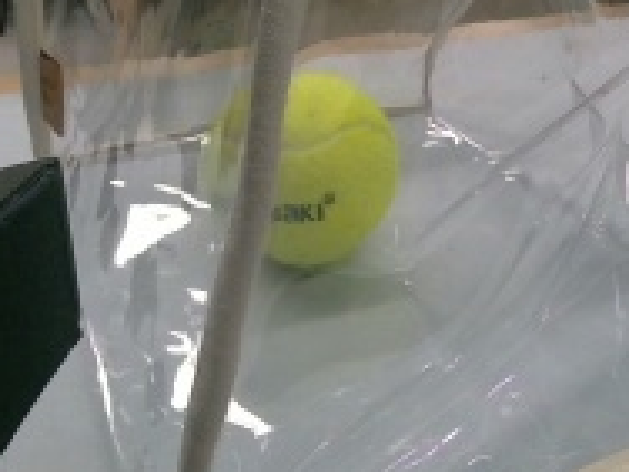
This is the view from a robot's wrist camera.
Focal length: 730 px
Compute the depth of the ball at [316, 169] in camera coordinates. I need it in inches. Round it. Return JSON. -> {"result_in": 10}
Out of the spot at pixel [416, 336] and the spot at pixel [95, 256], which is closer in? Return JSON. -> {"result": "spot at pixel [416, 336]"}
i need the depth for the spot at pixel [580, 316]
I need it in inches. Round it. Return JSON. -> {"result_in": 10}
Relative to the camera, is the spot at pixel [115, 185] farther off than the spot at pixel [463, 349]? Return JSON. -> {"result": true}
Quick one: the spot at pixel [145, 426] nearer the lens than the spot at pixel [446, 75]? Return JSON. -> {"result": true}
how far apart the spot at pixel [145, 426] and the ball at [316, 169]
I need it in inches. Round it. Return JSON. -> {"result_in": 4}
